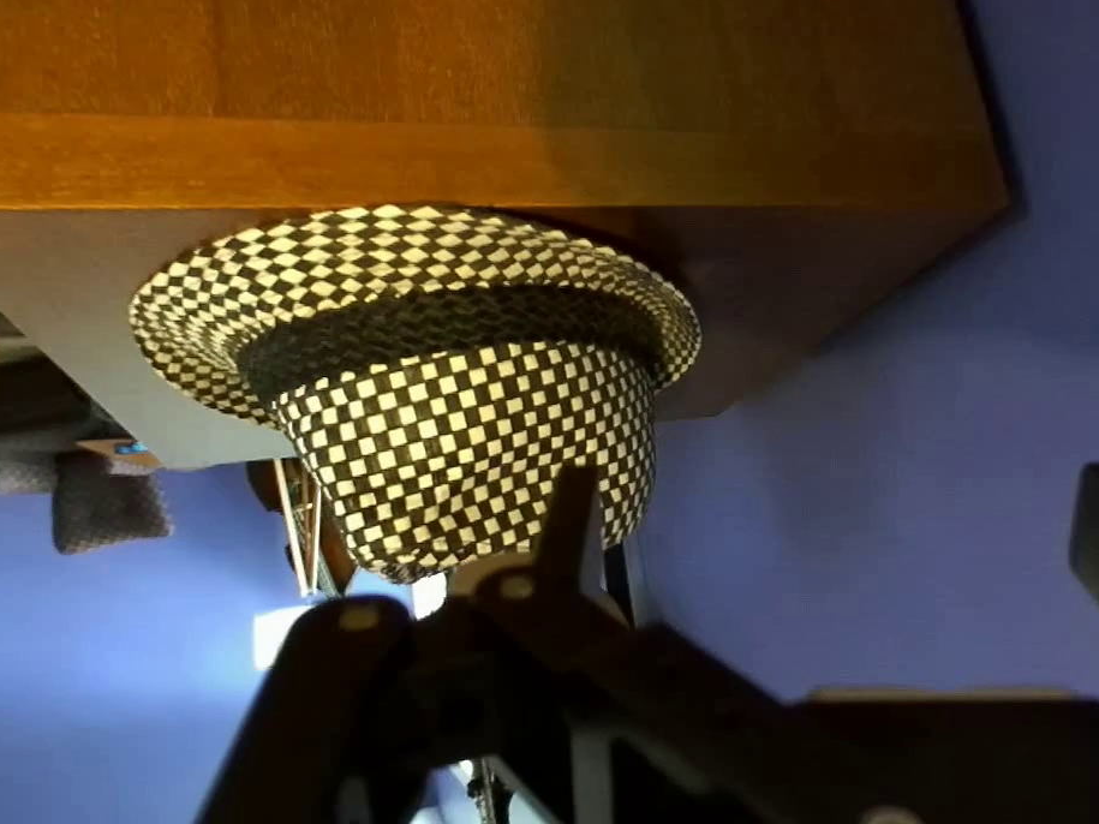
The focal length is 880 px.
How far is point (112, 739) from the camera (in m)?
4.28
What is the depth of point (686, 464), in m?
0.84
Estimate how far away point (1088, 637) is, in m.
0.40
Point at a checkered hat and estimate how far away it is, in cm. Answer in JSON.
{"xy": [451, 341], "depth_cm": 33.6}
